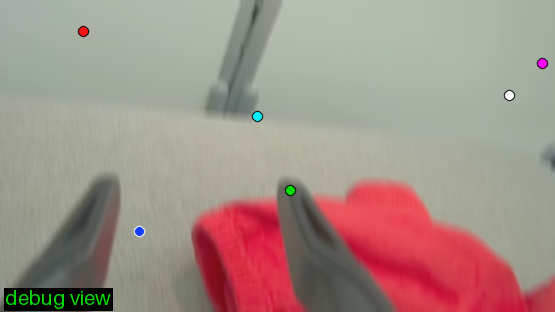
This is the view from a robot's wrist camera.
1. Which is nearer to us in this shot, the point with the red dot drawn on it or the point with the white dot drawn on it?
The point with the red dot drawn on it
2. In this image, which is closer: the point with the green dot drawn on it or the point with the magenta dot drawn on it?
The point with the green dot drawn on it
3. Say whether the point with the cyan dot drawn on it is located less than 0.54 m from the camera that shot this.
No
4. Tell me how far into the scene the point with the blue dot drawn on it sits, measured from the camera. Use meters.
0.257 m
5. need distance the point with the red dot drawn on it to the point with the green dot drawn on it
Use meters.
0.681 m
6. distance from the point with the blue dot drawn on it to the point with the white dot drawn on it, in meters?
1.109 m
